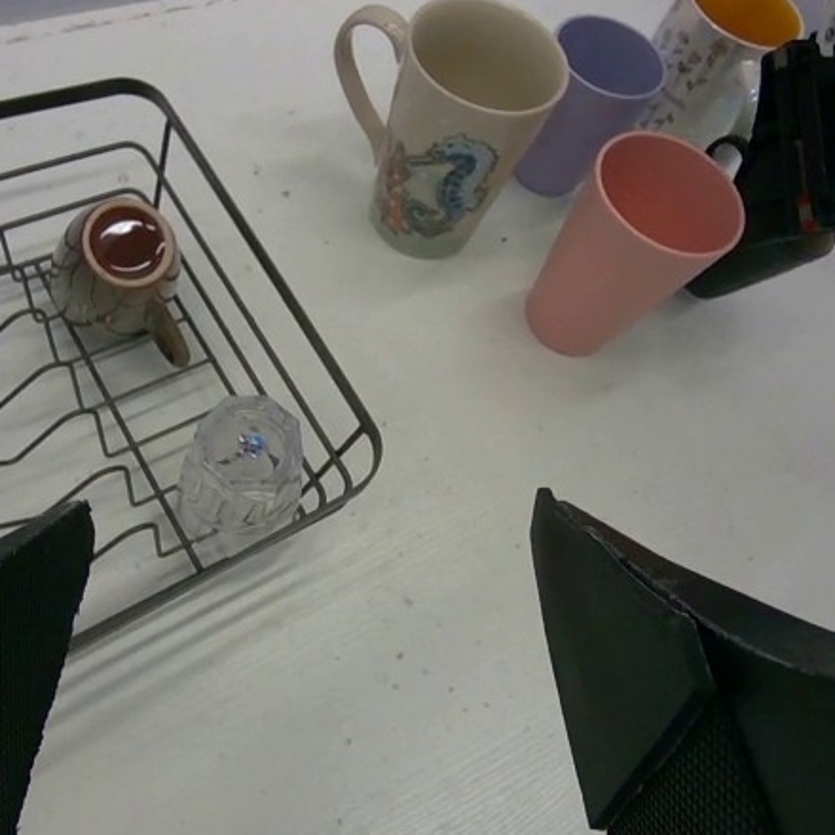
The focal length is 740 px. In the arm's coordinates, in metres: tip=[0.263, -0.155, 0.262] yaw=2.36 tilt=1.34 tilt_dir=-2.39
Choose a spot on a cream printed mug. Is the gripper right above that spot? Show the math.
Cream printed mug: at (463, 118)
Going straight down, the gripper lands at: (241, 712)
Error right in the image ~ 0.090 m
Error up in the image ~ 0.278 m
Image right, in the arm's axes = (cos(yaw), sin(yaw)) = (cos(2.36), sin(2.36)) = (-0.710, 0.704)
Image up, in the arm's axes = (-sin(yaw), cos(yaw)) = (-0.704, -0.710)
Move = error right * image right + error up * image up = 0.090 * (-0.710, 0.704) + 0.278 * (-0.704, -0.710) = (-0.260, -0.134) m
Goal = tip + move = (0.263, -0.155) + (-0.260, -0.134) = (0.003, -0.289) m
Length of the move = sqrt((-0.260)**2 + (-0.134)**2) = 0.292 m
Lined up (within 0.02 m)? 0.292 >= 0.02, so no
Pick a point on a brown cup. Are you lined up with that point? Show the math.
Brown cup: at (124, 262)
Going straight down, the gripper lands at: (241, 712)
Error right in the image ~ -0.072 m
Error up in the image ~ 0.183 m
Image right, in the arm's axes = (cos(yaw), sin(yaw)) = (cos(2.36), sin(2.36)) = (-0.710, 0.704)
Image up, in the arm's axes = (-sin(yaw), cos(yaw)) = (-0.704, -0.710)
Move = error right * image right + error up * image up = -0.072 * (-0.710, 0.704) + 0.183 * (-0.704, -0.710) = (-0.078, -0.181) m
Goal = tip + move = (0.263, -0.155) + (-0.078, -0.181) = (0.185, -0.336) m
Length of the move = sqrt((-0.078)**2 + (-0.181)**2) = 0.197 m
Lined up (within 0.02 m)? 0.197 >= 0.02, so no
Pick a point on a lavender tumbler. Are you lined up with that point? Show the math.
Lavender tumbler: at (596, 97)
Going straight down, the gripper lands at: (241, 712)
Error right in the image ~ 0.190 m
Error up in the image ~ 0.346 m
Image right, in the arm's axes = (cos(yaw), sin(yaw)) = (cos(2.36), sin(2.36)) = (-0.710, 0.704)
Image up, in the arm's axes = (-sin(yaw), cos(yaw)) = (-0.704, -0.710)
Move = error right * image right + error up * image up = 0.190 * (-0.710, 0.704) + 0.346 * (-0.704, -0.710) = (-0.378, -0.112) m
Goal = tip + move = (0.263, -0.155) + (-0.378, -0.112) = (-0.115, -0.267) m
Length of the move = sqrt((-0.378)**2 + (-0.112)**2) = 0.394 m
Lined up (within 0.02 m)? 0.394 >= 0.02, so no
